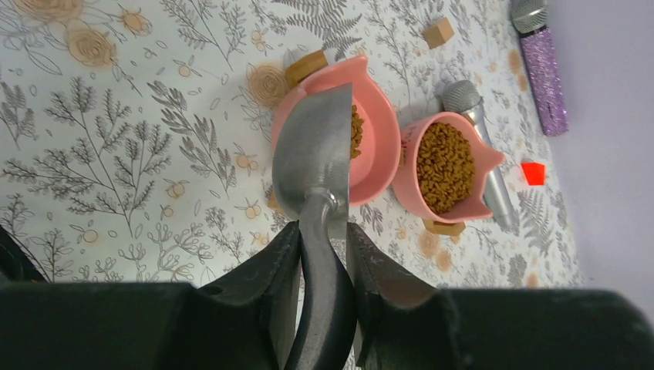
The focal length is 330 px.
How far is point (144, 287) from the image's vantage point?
34 millimetres

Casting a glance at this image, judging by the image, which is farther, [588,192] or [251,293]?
[588,192]

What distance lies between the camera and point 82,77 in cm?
23.9

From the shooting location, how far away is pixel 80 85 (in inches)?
9.40

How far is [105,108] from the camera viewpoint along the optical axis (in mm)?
247

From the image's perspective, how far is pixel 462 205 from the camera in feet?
1.321

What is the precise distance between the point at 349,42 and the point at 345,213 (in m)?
0.278

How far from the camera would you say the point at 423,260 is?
0.431m

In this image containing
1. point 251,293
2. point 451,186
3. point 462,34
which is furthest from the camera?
point 462,34

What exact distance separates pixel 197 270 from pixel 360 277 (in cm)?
22.8

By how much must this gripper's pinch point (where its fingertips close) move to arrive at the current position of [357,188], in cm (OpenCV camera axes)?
(3.1, -1.9, 18.0)

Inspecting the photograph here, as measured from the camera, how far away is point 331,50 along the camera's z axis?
35.6cm

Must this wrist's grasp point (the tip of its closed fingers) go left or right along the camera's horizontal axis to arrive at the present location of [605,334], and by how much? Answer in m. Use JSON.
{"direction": "right", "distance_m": 0.028}

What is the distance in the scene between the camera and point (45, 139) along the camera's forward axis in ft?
0.748

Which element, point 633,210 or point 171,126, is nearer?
point 171,126

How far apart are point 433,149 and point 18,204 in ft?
1.212

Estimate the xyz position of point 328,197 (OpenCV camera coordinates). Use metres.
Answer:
(0.000, 0.004, 0.153)

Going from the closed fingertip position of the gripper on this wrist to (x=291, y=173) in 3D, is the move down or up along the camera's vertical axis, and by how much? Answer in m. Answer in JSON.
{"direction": "up", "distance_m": 0.026}

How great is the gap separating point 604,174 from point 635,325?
0.733 meters

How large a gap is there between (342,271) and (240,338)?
2.45 inches

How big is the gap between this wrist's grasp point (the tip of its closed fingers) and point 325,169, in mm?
28

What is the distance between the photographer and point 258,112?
1.021ft

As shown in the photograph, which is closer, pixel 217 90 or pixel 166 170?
pixel 166 170

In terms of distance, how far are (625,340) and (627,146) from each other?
0.701 metres

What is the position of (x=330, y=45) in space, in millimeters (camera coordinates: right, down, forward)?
(2, -153, 355)

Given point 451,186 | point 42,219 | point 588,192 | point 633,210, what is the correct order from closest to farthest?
point 42,219, point 451,186, point 633,210, point 588,192

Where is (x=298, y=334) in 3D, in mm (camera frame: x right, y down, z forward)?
(-9, 41, 94)
